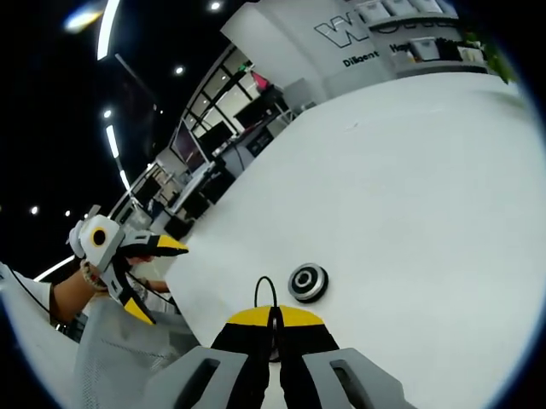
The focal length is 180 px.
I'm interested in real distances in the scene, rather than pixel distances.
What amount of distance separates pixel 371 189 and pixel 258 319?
0.766ft

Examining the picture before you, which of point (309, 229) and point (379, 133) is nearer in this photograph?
point (309, 229)

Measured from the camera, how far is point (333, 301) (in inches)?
6.42

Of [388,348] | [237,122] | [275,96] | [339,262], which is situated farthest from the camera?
[237,122]

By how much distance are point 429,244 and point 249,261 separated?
0.858 ft

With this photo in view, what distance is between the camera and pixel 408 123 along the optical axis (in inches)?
11.02

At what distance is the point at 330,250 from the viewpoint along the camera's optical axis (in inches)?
8.28

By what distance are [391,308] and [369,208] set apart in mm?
135

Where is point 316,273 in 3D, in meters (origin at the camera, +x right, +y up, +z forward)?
(0.043, -0.060, 0.179)

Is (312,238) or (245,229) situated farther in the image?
(245,229)

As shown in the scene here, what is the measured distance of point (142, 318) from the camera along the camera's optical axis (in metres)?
0.164

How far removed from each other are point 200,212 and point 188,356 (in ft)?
12.602

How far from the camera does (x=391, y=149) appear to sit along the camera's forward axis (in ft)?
0.868

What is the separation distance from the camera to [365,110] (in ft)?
1.522

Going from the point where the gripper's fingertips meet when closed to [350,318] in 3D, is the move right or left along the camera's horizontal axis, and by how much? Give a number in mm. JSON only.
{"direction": "right", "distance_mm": 66}

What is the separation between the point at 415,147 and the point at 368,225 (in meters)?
0.185

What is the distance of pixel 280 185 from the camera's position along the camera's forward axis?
16.79 inches

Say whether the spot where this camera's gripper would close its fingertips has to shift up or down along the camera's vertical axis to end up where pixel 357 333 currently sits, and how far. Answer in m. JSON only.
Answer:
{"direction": "down", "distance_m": 0.042}

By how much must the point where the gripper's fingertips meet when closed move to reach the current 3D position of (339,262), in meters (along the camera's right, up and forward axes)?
(0.069, 0.009, 0.066)

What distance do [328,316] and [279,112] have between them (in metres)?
2.606

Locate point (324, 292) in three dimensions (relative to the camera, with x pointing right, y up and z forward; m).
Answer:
(0.053, -0.081, 0.176)

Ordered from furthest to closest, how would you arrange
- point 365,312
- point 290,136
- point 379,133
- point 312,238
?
point 290,136, point 379,133, point 312,238, point 365,312

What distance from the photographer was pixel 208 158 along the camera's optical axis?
0.672 m

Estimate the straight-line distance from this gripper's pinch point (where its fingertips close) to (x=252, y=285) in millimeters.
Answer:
134

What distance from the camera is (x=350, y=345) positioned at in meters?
0.119

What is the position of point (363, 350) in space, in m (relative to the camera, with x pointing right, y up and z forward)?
(0.075, -0.115, 0.109)
